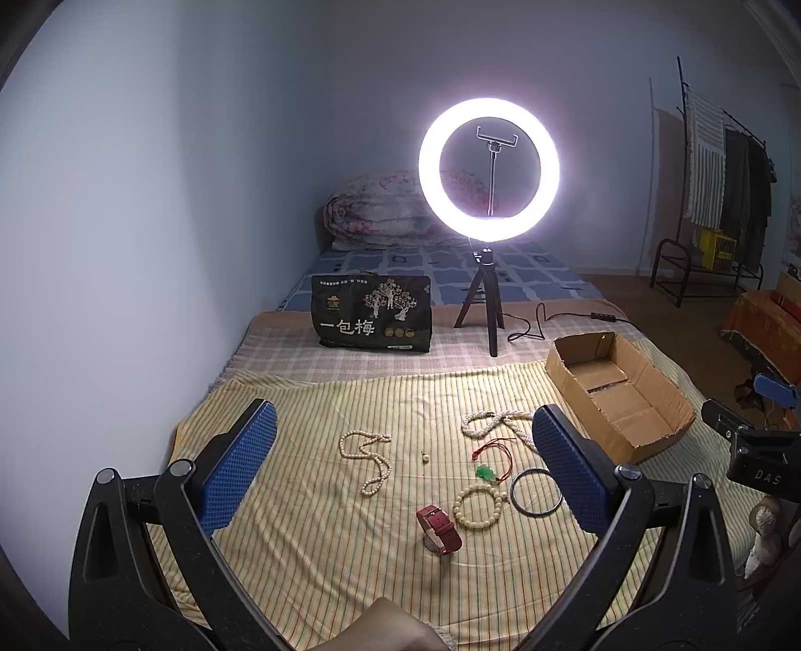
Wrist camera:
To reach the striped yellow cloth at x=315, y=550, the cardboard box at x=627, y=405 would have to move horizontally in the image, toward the left.
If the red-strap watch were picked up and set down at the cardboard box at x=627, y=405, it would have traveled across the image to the right.
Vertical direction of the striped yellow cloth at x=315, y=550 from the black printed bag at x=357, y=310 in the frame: down
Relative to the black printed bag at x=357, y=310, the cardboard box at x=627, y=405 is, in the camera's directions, 47 cm to the right, 16 cm down and 19 cm back.
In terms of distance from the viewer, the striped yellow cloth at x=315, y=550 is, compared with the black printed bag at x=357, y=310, closer.
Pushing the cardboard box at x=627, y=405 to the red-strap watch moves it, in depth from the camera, closer
